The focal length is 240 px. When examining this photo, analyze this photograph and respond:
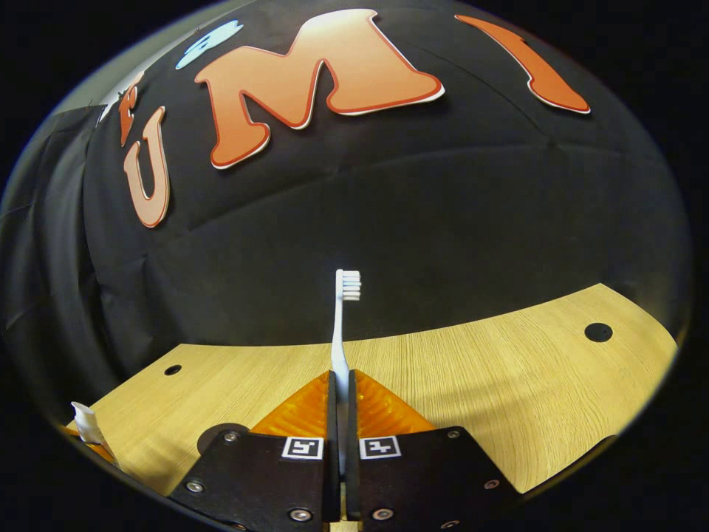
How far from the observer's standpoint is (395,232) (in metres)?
0.306

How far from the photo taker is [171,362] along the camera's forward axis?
423 millimetres

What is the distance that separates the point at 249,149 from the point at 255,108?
0.249 ft

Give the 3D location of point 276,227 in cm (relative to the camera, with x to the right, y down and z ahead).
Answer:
(-11.4, -6.6, 33.1)

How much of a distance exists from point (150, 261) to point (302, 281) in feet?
1.449

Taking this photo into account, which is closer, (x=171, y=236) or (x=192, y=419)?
(x=192, y=419)

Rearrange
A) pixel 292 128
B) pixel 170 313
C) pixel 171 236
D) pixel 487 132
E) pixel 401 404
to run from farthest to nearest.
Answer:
1. pixel 170 313
2. pixel 171 236
3. pixel 292 128
4. pixel 487 132
5. pixel 401 404

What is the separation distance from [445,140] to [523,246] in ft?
0.643

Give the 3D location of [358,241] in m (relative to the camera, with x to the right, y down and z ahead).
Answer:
(0.006, -0.037, 0.322)

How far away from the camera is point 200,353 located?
1.523 ft

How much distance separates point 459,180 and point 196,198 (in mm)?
413

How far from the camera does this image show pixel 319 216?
1.027 ft

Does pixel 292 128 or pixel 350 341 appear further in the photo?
pixel 350 341

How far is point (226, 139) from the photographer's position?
274 mm

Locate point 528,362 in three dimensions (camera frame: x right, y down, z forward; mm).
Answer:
(237, 142, 227)

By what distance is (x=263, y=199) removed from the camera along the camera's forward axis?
31.4cm

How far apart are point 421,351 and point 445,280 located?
0.131m

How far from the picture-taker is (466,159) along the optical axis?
0.243m

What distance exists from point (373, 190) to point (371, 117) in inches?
4.37

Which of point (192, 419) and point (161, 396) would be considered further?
point (161, 396)

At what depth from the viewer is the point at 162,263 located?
16.72 inches

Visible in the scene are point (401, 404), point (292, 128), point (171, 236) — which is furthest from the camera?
point (171, 236)

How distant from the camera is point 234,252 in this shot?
0.365 m
